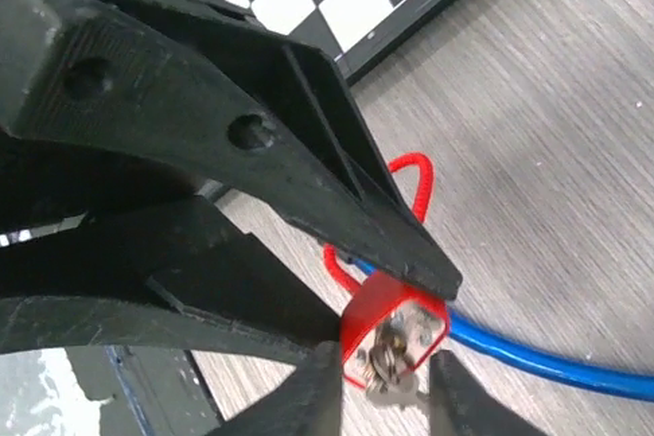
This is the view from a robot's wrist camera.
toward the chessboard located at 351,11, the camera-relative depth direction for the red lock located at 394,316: farther
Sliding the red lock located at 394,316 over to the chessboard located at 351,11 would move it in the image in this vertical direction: up.
